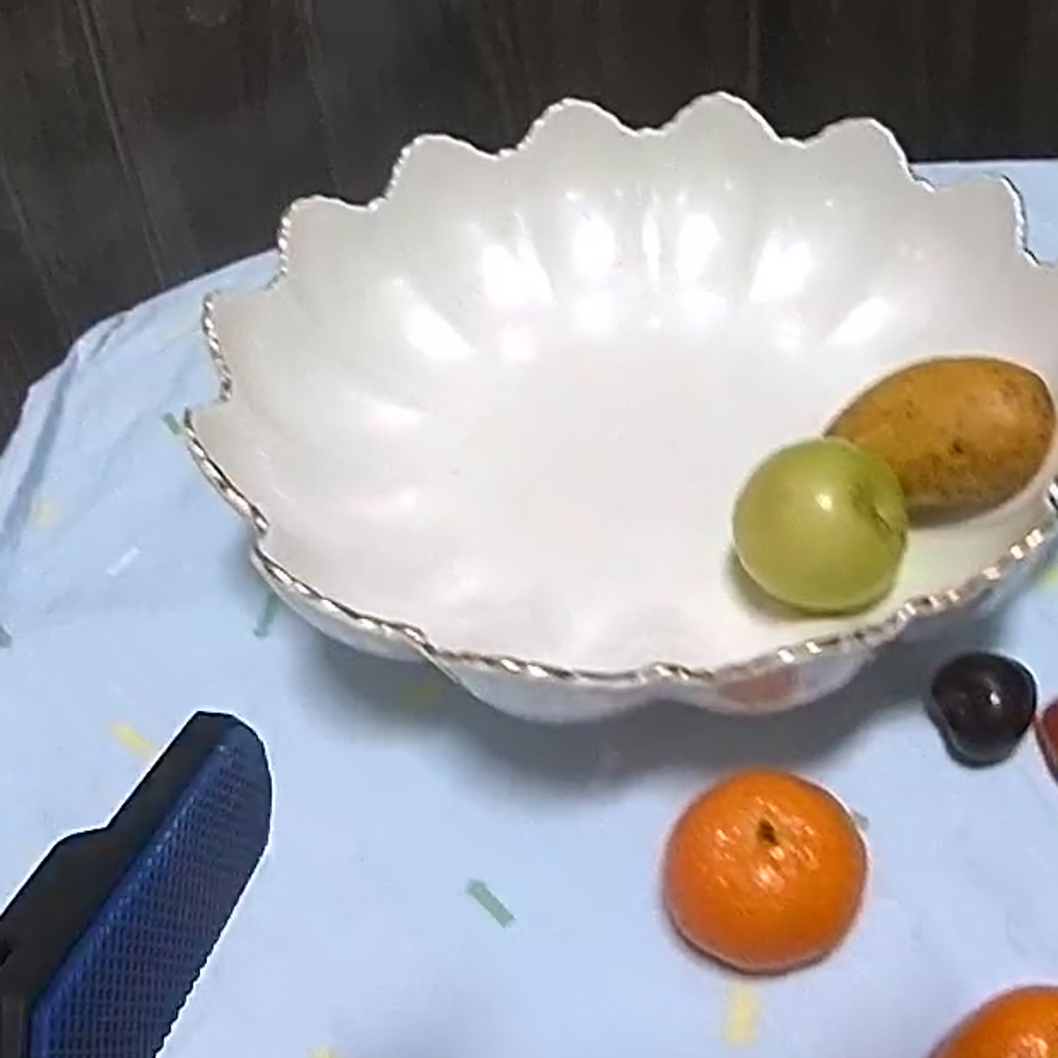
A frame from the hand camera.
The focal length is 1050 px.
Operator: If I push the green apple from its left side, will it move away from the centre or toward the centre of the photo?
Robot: away from the centre
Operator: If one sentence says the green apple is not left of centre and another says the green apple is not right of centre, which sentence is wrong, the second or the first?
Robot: the second
